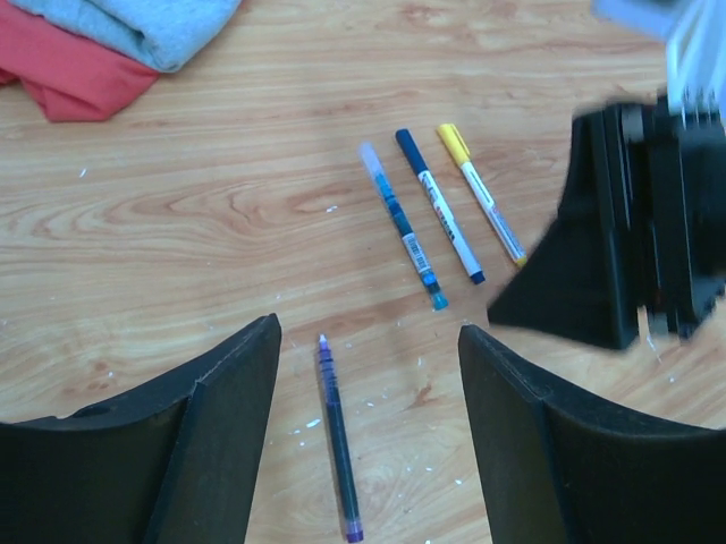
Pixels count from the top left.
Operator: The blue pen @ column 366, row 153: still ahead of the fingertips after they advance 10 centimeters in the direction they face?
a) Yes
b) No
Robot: a
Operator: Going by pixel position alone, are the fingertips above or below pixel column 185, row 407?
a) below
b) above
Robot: b
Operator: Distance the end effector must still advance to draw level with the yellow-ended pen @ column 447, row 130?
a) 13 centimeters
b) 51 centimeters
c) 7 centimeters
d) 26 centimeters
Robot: d
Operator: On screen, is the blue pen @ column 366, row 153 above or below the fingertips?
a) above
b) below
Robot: a
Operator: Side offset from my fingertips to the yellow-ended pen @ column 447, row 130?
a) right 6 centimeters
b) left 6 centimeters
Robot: a
